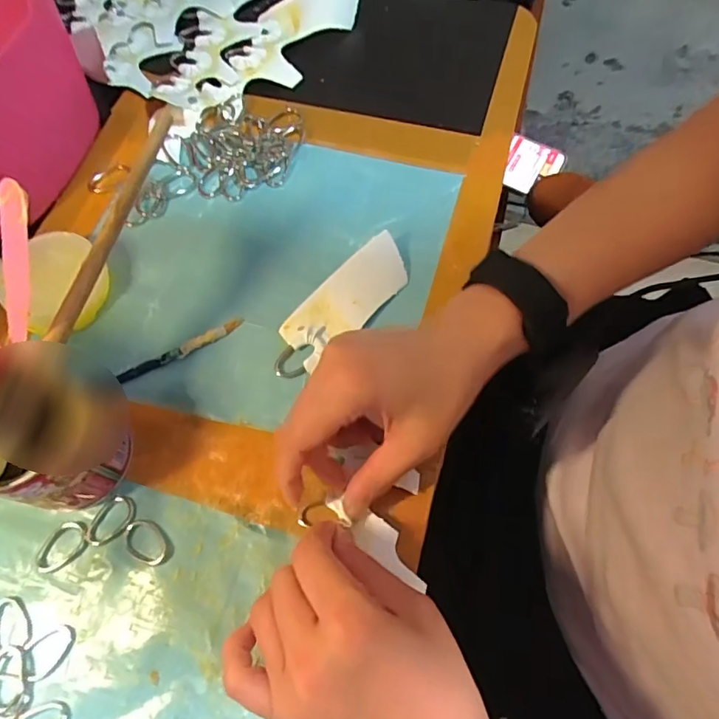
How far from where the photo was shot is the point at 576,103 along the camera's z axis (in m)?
1.081

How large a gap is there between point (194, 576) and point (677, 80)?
3.593 ft

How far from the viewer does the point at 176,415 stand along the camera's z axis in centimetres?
32.1

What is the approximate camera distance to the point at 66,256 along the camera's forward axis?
0.346 metres

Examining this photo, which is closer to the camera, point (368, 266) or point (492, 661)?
point (368, 266)

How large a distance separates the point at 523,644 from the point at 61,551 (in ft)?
1.252

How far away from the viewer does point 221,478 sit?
30.7 centimetres

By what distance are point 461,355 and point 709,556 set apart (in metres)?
0.131

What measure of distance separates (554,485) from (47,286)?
14.67 inches

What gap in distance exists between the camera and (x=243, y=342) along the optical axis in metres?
0.341

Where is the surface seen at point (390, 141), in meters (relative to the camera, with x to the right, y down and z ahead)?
(0.024, -0.168, 0.406)

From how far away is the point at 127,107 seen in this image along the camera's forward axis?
0.430 m

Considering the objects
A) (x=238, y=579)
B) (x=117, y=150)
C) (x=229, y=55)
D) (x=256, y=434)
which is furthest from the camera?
(x=229, y=55)

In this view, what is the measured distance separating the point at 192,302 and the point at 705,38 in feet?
3.087

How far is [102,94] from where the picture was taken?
1.404ft

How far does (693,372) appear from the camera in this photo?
0.796ft

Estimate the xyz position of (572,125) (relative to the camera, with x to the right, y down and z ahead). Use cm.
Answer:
(46.6, -51.2, 115.2)

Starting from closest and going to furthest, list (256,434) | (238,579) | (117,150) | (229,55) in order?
(238,579)
(256,434)
(117,150)
(229,55)

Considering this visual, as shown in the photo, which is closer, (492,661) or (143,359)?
(143,359)

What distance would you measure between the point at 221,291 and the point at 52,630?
0.215 metres

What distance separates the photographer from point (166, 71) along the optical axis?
1.467 ft

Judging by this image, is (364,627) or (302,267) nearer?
(364,627)

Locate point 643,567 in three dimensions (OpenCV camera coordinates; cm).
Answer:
(14.2, 10.4, 26.4)
